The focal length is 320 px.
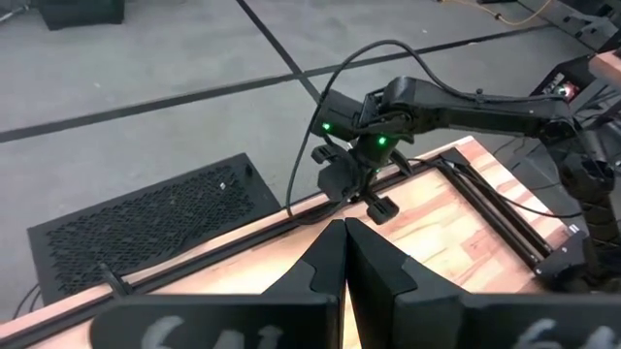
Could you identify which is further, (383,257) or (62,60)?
(62,60)

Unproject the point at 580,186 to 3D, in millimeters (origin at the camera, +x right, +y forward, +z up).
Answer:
(359, 417, -12)

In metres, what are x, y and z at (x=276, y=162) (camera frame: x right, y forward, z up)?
(-0.210, 1.765, 0.085)

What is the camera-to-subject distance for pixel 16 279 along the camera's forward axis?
3.861 ft

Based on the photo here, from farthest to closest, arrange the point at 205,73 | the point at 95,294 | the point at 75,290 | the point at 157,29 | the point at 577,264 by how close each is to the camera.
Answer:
the point at 157,29 > the point at 205,73 > the point at 75,290 > the point at 577,264 > the point at 95,294

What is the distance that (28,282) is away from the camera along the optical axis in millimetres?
1176

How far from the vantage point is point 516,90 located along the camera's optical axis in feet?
9.14

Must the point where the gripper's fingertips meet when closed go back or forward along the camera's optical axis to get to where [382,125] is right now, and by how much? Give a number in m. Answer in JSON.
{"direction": "forward", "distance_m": 0.324}

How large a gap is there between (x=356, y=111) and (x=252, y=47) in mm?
2181

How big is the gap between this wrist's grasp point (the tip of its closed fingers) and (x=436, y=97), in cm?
36.6

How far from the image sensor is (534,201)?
2.572 feet

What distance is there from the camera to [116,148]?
1.62m

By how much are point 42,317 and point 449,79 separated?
2.94m

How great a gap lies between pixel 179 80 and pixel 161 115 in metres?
0.34

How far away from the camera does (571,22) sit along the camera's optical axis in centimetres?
388.2

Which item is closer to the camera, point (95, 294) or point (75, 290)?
point (95, 294)

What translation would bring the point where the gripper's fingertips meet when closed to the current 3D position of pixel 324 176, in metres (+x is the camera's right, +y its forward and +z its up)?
(0.008, 0.401, 0.020)

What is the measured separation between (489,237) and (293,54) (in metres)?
2.14

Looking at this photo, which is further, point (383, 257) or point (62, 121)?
point (62, 121)

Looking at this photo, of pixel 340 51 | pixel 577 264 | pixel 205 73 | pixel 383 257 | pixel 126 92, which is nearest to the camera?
pixel 383 257

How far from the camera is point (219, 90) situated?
203.1cm

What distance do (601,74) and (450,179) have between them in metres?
1.35

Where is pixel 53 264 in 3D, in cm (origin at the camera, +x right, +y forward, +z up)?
(-60.8, 72.8, -20.3)

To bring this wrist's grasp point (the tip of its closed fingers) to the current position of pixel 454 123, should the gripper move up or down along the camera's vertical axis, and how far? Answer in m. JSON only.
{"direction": "up", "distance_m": 0.091}

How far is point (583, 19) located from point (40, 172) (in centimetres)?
545.1

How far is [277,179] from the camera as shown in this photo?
1.69m

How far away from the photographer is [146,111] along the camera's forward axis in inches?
71.27
